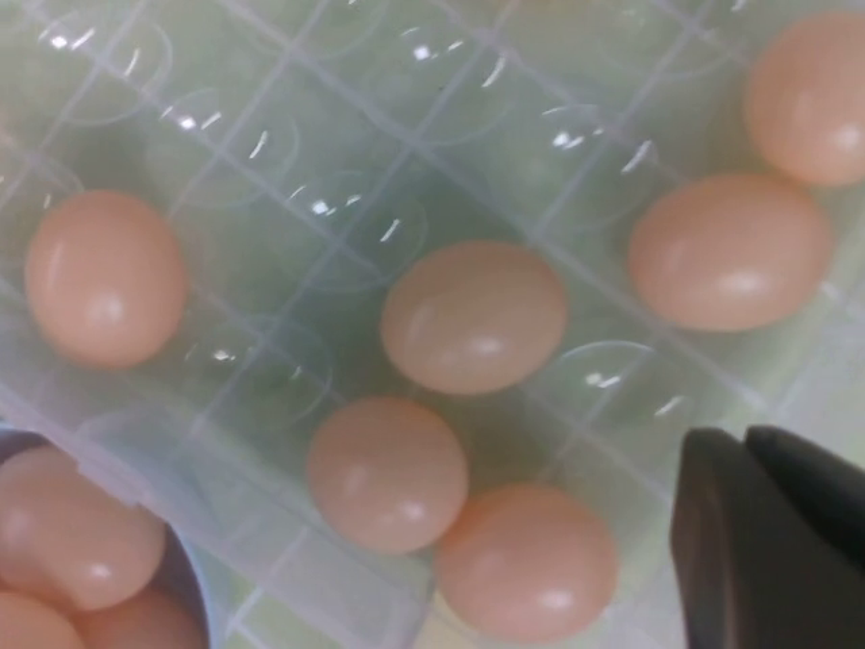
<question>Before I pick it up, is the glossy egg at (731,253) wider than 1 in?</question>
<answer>yes</answer>
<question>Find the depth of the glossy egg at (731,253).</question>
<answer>8.5 in</answer>
